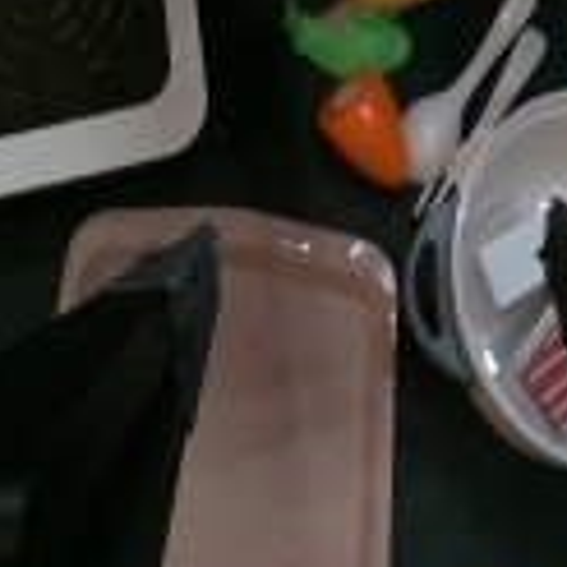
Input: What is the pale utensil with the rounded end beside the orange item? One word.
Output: Spoon
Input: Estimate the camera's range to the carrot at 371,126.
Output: The carrot at 371,126 appears at a camera distance of 12.5 in.
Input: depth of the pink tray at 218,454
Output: The image puts the pink tray at 218,454 at a depth of 12.5 in.
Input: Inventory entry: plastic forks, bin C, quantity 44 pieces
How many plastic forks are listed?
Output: The entry lists 44 pieces.
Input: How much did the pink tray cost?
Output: The photo can't tell me what the tray cost.
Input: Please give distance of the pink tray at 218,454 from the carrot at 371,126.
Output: The distance separating the pink tray at 218,454 and the carrot at 371,126 is roughly 4.9 in.
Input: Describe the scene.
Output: A dark gripper reaches over a pink tray on a dark surface. Beyond the tray are an orange carrot-like item, a green item and pale plastic-looking utensils. A pale bowl or pot with a grey handle sits on the right, and part of a light-rimmed container shows at the upper left.
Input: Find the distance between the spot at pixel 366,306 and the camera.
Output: The camera depth at the spot at pixel 366,306 is 12.9 in.
